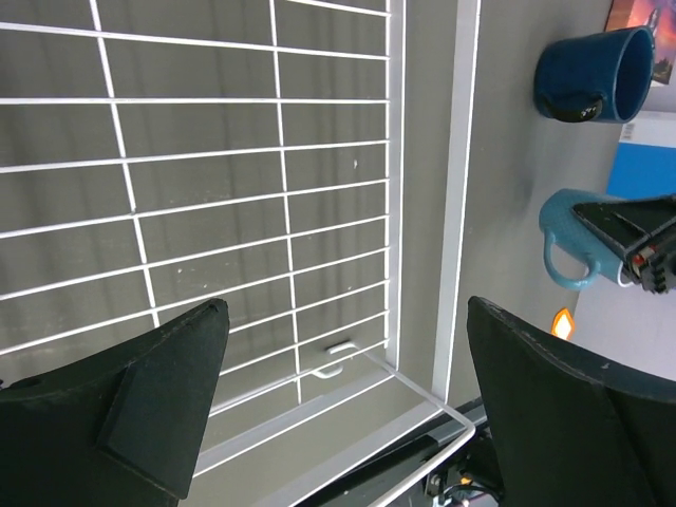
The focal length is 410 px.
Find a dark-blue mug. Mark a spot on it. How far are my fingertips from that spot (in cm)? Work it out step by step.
Where the fingertips would meet: at (346, 307), depth ≈ 14.9 cm
Dark-blue mug: at (592, 74), depth ≈ 40.0 cm
Ahead = object depth - fingertip depth = 40.0 - 14.9 = 25.1 cm
Right of the fingertips ≈ 24.3 cm
Down from the fingertips ≈ -19.5 cm
Total distance = √(ahead² + right² + down²) = √(25.1² + 24.3² + (-19.5)²) = 40.0 cm
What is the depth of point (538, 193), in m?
0.518
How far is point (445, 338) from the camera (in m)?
0.286
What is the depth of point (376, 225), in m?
0.363
